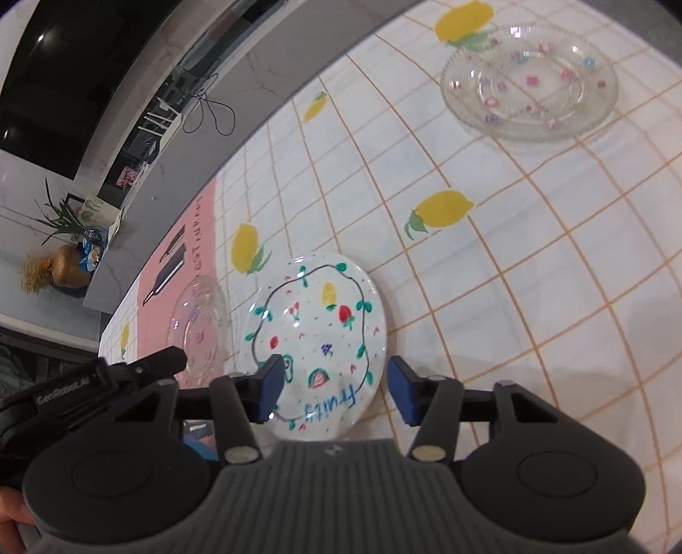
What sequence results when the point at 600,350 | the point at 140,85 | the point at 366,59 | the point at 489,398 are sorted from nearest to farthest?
the point at 489,398 < the point at 600,350 < the point at 366,59 < the point at 140,85

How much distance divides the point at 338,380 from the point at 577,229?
18.5 centimetres

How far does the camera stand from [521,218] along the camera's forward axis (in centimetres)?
17.0

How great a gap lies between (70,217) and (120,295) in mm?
739

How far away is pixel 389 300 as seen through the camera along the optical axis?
216mm

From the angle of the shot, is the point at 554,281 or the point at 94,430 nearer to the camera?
the point at 94,430

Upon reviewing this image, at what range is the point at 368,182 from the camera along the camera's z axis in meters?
0.256

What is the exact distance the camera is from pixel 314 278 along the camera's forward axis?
25.3 centimetres

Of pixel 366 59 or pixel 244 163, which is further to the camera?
pixel 244 163

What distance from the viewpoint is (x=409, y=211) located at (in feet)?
0.734

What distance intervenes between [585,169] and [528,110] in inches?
2.59

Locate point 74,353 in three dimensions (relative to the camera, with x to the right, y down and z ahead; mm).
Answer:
(-2176, 556, 1966)

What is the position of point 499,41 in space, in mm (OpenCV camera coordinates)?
(154, -230, 203)

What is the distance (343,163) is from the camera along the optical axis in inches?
11.13

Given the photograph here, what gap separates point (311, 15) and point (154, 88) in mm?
855

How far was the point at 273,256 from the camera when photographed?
1.004 feet

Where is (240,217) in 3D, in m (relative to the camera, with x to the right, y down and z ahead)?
(-0.114, -0.083, 0.368)

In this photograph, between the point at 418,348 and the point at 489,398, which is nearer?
the point at 489,398

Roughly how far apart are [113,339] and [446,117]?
809mm

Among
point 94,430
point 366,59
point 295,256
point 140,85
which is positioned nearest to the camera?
point 94,430

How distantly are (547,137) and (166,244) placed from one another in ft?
1.874

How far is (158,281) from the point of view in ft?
1.627

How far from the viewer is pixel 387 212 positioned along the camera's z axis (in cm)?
23.6
